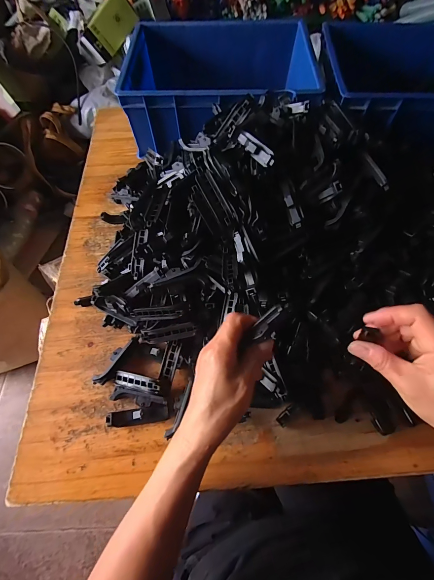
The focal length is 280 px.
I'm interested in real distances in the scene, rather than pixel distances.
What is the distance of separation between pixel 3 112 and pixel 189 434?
1523mm

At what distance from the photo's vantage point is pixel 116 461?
0.315 m

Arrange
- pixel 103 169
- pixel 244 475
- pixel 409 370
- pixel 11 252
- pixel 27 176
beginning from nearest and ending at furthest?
pixel 409 370, pixel 244 475, pixel 103 169, pixel 11 252, pixel 27 176

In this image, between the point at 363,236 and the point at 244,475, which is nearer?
the point at 244,475

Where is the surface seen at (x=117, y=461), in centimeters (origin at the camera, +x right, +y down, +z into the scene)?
(-11.2, 19.3, 31.5)

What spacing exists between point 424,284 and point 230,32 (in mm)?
594

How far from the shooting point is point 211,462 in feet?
1.011

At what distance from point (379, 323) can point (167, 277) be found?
0.755 ft

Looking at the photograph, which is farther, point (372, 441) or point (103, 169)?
point (103, 169)

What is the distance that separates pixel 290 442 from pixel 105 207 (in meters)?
0.470

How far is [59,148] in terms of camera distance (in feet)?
4.036

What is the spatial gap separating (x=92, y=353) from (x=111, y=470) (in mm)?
141

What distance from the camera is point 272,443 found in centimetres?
31.9

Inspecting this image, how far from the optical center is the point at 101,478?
30.7 cm

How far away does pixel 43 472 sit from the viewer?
31.1cm

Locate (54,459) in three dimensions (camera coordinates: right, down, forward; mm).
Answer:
(-184, 191, 317)

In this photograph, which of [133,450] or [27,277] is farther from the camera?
[27,277]

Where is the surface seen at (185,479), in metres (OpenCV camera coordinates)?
(-0.026, 0.157, 0.233)

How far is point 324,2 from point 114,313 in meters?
1.847

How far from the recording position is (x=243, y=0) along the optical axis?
1.355m

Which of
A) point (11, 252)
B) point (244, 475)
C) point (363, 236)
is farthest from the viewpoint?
point (11, 252)

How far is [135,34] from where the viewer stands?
0.535 m

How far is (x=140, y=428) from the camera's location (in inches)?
13.03
